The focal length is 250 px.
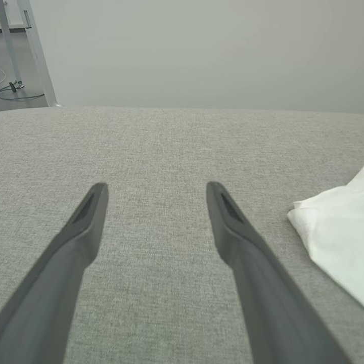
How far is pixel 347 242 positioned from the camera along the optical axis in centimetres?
17.7

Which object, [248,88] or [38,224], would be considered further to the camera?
[248,88]

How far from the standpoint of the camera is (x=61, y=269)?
6.4 centimetres

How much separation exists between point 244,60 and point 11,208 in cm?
51.0

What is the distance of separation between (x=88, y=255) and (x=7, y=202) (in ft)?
0.534

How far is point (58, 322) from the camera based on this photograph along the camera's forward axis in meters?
0.059

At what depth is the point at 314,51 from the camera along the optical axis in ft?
1.658

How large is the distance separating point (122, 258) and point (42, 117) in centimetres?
26.3

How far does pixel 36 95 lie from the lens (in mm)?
1254

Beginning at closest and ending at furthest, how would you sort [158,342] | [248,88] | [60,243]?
[60,243]
[158,342]
[248,88]

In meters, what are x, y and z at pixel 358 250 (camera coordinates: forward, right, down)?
(0.174, 0.113, 0.044)

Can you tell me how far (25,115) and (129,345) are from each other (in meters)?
0.335

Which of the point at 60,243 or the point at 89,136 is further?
the point at 89,136

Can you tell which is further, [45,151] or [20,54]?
[20,54]

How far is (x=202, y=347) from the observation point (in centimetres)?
13.0

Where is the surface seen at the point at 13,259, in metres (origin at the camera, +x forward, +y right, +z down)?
(0.153, -0.113, 0.053)

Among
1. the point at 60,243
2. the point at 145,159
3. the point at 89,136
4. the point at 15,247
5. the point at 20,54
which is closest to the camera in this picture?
the point at 60,243

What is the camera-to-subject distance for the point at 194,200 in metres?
0.201

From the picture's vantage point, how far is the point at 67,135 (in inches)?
10.67

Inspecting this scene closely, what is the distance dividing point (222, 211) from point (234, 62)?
0.514m

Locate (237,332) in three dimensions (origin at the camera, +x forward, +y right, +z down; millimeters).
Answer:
(136, 29, 80)

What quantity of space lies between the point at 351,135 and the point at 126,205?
0.869ft

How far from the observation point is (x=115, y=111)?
0.337m
